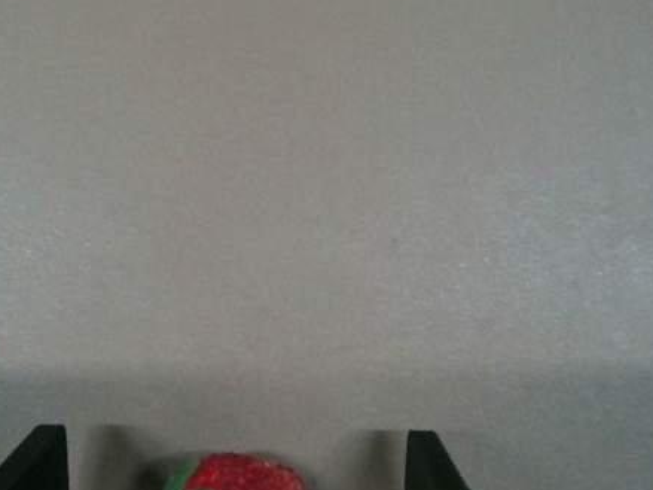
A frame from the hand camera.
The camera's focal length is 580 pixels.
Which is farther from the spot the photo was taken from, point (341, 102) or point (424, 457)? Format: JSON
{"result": "point (341, 102)"}
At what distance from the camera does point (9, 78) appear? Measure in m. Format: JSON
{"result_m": 0.165}
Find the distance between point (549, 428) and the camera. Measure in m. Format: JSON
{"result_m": 0.160}
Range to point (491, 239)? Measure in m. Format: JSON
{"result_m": 0.168}
